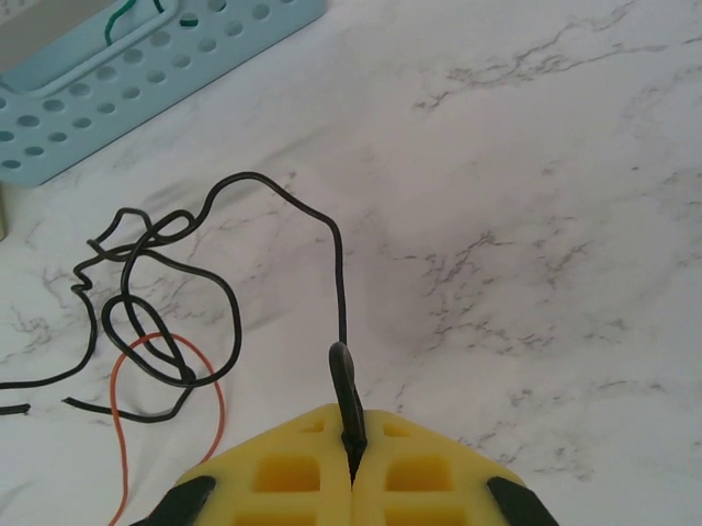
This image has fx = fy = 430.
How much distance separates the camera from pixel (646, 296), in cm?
Close to 15.4 centimetres.

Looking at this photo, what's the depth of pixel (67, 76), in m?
Roughly 0.182 metres.

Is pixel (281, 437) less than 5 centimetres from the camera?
nope

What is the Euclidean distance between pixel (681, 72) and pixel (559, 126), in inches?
That's roughly 1.9 inches.

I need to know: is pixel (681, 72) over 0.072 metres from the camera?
yep

